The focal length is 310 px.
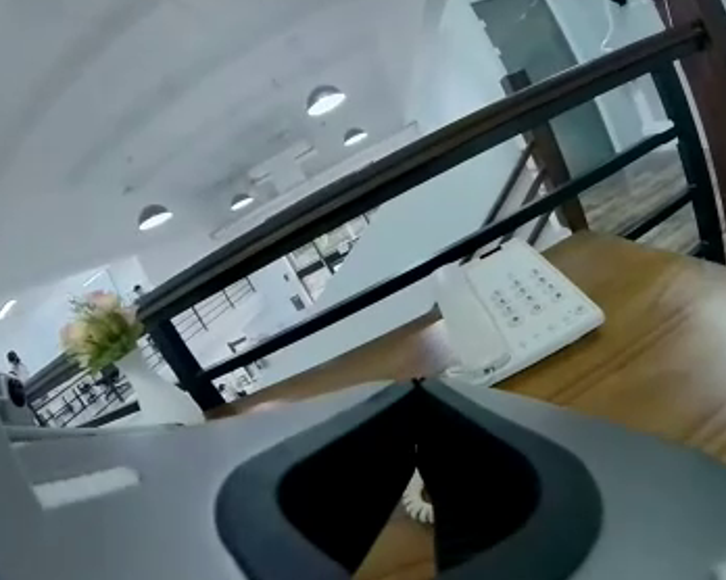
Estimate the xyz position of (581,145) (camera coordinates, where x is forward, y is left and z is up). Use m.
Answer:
(2.871, -2.544, 1.647)

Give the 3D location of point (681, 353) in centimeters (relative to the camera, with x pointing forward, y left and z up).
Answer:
(23.8, -33.0, -8.7)

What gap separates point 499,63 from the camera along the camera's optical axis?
2.759 metres

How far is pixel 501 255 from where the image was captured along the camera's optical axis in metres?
0.538

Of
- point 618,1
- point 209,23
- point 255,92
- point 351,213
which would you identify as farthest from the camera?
point 255,92

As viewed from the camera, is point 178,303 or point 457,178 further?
point 457,178

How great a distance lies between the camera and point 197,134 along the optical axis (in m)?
4.606

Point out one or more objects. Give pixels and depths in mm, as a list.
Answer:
- telephone [518,307]: 431 mm

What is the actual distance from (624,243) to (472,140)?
40.5 centimetres

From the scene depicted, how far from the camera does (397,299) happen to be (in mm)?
2126

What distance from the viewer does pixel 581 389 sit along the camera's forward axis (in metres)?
0.304

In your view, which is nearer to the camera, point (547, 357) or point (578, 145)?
point (547, 357)

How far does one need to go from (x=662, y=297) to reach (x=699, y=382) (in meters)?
0.160

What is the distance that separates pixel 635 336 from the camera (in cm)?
30.3

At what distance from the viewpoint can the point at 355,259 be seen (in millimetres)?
2312

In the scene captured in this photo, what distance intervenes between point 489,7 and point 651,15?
1943 millimetres

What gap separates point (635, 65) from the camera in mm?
509

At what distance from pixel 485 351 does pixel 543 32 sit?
432.9 cm
